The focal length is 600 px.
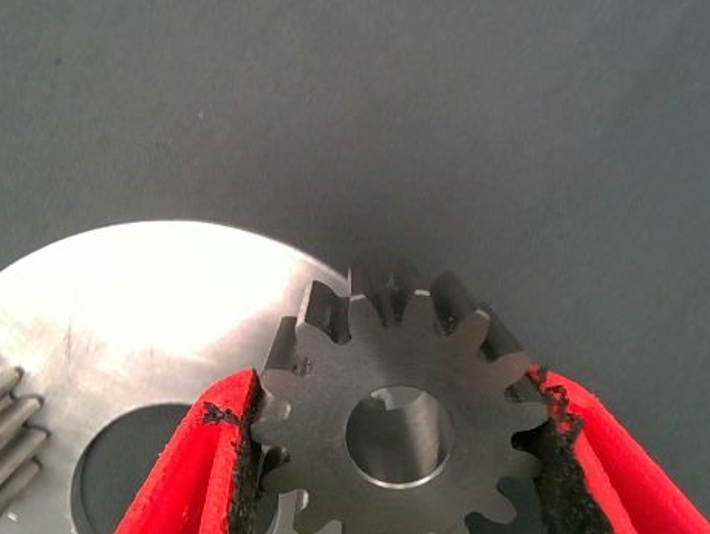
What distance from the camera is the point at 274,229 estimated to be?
0.146m

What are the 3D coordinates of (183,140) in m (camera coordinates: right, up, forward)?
(-0.041, 0.031, 0.140)

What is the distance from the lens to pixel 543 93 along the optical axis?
0.148 meters

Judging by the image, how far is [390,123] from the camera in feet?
0.476

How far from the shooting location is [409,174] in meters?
0.148

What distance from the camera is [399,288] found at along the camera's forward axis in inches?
3.43

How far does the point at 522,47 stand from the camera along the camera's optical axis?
0.146 meters

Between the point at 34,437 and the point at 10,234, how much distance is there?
0.048 m

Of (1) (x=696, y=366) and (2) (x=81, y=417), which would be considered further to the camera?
(1) (x=696, y=366)

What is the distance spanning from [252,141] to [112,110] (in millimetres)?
34

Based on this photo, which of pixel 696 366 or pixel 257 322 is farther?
pixel 696 366

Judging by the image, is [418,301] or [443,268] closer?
[418,301]

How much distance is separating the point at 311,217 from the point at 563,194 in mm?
65

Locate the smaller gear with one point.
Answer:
(401,434)

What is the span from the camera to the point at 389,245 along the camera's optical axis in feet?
0.492

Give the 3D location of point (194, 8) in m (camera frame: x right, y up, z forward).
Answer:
(-0.038, 0.061, 0.136)

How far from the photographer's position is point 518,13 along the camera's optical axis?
5.68 inches

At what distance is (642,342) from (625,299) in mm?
13
